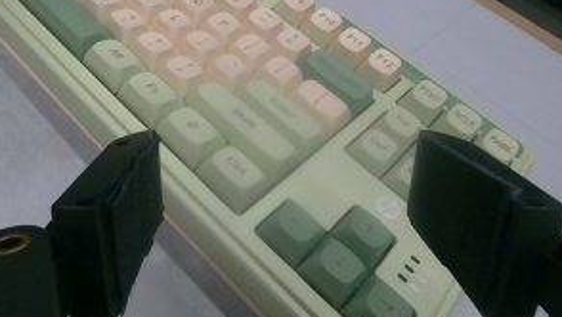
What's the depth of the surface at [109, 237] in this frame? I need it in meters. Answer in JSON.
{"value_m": 0.069}
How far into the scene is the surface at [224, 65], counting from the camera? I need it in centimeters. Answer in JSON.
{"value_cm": 17.9}
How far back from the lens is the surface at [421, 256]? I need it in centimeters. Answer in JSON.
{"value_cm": 15.7}
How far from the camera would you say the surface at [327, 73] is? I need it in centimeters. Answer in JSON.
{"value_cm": 19.4}
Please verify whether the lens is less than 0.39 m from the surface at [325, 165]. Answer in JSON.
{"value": true}
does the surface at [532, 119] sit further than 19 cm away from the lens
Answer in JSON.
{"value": true}
